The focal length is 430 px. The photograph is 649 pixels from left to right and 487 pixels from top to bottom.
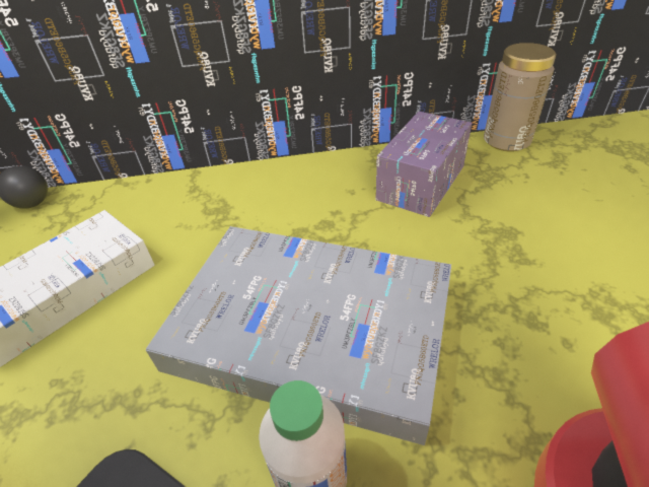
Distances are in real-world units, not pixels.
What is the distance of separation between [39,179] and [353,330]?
1.555ft

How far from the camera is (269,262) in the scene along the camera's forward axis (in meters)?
0.438

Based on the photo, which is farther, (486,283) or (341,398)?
(486,283)

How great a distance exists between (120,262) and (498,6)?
63.0cm

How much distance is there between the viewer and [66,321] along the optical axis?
0.440 m

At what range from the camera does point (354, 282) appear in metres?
0.412

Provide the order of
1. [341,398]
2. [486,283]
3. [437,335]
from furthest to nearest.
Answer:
1. [486,283]
2. [437,335]
3. [341,398]

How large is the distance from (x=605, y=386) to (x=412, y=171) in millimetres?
308

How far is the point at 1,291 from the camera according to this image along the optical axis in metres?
0.423

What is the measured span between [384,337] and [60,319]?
12.69 inches

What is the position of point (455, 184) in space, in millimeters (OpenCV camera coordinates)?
(174, -79, 574)

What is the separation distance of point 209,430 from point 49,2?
1.864 feet

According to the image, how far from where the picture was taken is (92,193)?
0.607 metres

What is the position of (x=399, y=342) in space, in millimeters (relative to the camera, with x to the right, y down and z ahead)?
(62, 82, 362)

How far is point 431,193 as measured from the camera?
50.4cm

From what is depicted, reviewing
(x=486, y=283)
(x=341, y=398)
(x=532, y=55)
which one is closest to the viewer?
(x=341, y=398)

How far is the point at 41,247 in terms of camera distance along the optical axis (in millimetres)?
468

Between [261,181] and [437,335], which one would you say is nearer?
[437,335]

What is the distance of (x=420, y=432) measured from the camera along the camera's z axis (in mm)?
322

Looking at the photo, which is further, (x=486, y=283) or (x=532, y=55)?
(x=532, y=55)

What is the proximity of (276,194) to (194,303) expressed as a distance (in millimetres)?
222

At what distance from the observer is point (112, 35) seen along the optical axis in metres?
0.593

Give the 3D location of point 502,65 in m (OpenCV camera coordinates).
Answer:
(0.233, -0.233, 0.567)
